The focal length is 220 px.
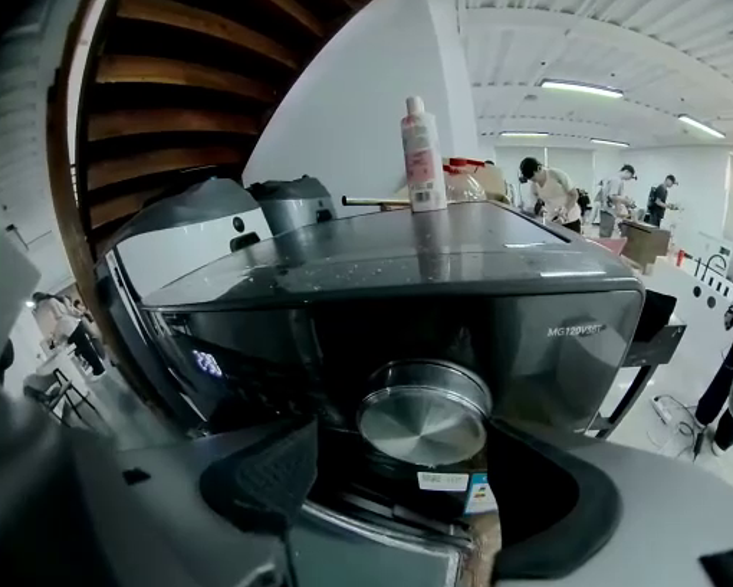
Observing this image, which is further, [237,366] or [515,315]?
[237,366]

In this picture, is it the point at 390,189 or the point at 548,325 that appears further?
the point at 390,189

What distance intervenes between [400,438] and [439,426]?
21 mm

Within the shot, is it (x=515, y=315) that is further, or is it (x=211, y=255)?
(x=211, y=255)

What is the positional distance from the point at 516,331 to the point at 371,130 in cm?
165.0

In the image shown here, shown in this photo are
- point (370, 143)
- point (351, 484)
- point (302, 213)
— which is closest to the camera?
point (351, 484)

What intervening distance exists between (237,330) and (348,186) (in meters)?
1.616

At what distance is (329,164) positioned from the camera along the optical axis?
1.478 metres

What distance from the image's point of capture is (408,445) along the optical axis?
0.292ft

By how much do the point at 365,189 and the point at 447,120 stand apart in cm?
71.7

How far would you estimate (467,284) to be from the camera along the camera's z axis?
3.07 inches

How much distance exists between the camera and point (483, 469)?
0.112m

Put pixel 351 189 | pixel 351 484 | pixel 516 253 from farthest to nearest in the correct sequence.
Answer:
pixel 351 189 → pixel 351 484 → pixel 516 253

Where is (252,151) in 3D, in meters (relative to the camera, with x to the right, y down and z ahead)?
(-0.950, -1.157, 1.558)

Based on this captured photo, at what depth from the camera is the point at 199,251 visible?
21.44 inches

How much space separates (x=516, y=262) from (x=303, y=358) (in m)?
0.127

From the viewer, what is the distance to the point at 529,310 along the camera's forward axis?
0.068 metres

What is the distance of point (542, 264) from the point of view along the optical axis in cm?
8.5

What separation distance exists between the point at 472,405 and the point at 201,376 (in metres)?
0.193

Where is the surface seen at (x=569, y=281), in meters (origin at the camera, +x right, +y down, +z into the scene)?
(0.077, -0.006, 0.062)

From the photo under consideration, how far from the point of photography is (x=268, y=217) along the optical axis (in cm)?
110.4

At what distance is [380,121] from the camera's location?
1253mm

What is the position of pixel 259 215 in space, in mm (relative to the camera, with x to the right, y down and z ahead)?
(-411, -301, 789)
